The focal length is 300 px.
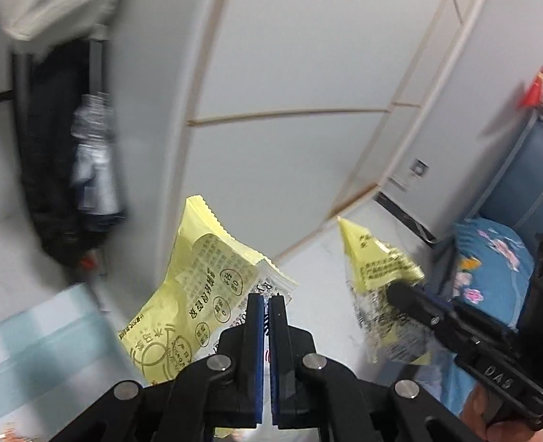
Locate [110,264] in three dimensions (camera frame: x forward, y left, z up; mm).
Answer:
(664, 406, -107)

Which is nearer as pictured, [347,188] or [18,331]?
[18,331]

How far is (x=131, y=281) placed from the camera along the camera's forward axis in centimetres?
60.3

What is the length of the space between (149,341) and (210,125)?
0.941 ft

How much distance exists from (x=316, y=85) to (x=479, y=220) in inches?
45.63

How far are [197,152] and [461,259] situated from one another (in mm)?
926

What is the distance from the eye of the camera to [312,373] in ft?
0.223

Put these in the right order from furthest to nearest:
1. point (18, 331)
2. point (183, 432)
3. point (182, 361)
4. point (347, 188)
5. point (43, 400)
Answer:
point (347, 188)
point (18, 331)
point (43, 400)
point (182, 361)
point (183, 432)

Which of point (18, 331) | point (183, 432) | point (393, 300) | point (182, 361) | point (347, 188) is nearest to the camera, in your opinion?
point (183, 432)

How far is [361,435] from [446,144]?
1692 millimetres

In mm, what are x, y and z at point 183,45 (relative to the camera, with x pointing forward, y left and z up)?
(257, 89, 182)

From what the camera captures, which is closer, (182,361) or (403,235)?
(182,361)

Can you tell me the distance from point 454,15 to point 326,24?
34.91 inches

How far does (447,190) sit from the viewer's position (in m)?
1.471

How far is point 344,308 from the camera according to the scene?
3.553 ft

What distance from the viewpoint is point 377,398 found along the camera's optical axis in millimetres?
61

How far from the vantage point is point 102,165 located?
404 millimetres

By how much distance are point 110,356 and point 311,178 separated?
0.614 metres

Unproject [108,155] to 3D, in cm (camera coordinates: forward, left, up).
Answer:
(41.3, 26.0, 10.7)

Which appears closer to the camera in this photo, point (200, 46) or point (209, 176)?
point (200, 46)

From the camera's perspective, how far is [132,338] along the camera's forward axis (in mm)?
149

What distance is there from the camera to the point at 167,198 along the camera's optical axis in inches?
15.29

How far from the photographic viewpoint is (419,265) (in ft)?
4.736
